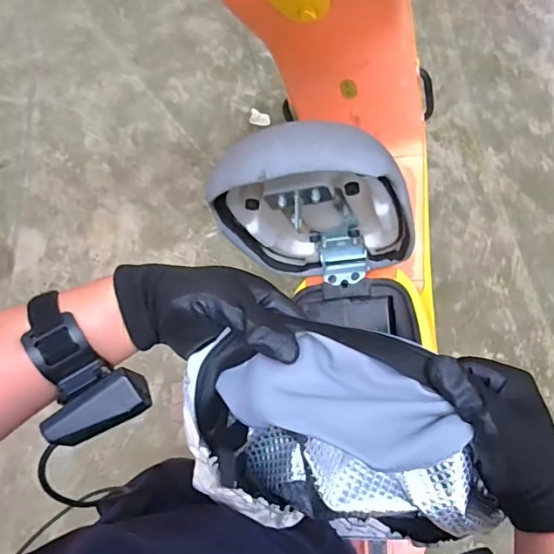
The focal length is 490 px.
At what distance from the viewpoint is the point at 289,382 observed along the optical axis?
0.319m

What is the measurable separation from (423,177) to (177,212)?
792mm

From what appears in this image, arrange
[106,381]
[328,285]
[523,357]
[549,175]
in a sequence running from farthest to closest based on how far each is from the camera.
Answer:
1. [549,175]
2. [523,357]
3. [328,285]
4. [106,381]

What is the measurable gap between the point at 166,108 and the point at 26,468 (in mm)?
1224

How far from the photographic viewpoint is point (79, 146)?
1.739m

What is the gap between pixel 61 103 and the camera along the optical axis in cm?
178.7

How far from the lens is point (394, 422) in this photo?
31.9 cm

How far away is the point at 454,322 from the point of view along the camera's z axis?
149.5cm

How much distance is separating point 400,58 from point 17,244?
4.205 ft

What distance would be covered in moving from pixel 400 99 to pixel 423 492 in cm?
99.6

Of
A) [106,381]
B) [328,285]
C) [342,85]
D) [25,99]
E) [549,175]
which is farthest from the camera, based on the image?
[25,99]

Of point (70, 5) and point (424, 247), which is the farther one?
point (70, 5)

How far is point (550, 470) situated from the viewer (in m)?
0.313

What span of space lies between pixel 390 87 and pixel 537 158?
2.684 feet

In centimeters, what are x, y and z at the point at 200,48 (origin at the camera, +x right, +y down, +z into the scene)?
(-27.4, -82.6, 181.9)

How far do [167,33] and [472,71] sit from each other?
112.1 centimetres

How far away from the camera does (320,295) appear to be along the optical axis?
89.1cm

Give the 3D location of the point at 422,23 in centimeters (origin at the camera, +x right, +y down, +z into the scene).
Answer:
(52.6, -90.8, 175.7)

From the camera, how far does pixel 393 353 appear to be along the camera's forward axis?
1.135ft

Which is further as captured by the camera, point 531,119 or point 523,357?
point 531,119

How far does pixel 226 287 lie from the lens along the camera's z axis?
331 mm

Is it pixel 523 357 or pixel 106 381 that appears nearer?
pixel 106 381

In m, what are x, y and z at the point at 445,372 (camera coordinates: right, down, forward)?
(0.119, 0.068, 0.334)
